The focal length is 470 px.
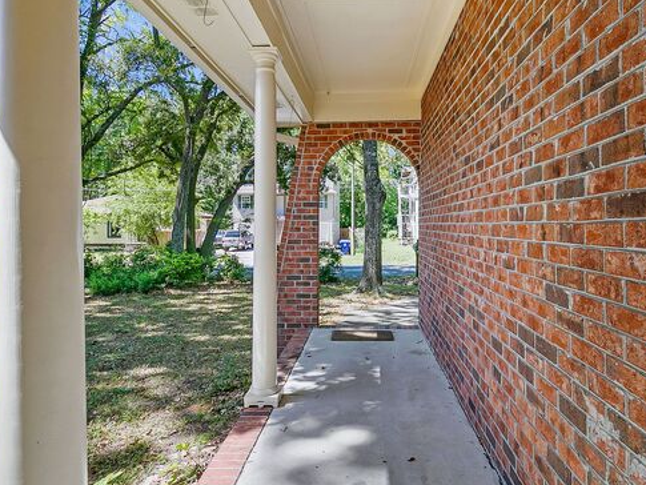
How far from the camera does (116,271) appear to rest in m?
11.4

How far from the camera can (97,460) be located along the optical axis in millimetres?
3165

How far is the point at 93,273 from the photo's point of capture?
442 inches

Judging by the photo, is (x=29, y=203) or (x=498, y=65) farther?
(x=498, y=65)

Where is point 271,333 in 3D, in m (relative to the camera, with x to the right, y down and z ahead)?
(-0.41, 0.73, 3.72)

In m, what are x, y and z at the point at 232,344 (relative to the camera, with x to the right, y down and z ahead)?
(-1.18, 1.35, 6.21)

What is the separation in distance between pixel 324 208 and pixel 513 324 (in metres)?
29.8

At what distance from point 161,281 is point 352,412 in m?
8.93

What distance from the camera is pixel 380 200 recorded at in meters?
10.4

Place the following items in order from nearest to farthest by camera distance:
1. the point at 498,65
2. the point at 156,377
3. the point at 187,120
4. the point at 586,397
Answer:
the point at 586,397 < the point at 498,65 < the point at 156,377 < the point at 187,120

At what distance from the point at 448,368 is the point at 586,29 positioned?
305 centimetres

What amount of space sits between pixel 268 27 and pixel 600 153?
2.70 m

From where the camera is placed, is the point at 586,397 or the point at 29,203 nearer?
the point at 29,203

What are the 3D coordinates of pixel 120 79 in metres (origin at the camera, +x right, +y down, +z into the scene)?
(-4.73, -3.83, 11.37)

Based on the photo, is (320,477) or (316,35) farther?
(316,35)

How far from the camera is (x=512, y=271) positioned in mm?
2260

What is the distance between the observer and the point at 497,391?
2.47 m

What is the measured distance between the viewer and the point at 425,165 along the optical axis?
5615mm

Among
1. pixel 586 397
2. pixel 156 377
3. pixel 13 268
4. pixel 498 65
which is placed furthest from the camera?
pixel 156 377

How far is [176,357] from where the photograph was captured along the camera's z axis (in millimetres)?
5629

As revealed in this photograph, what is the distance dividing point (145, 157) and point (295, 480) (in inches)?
504

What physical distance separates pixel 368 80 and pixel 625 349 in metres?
4.77

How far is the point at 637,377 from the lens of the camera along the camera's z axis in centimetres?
117
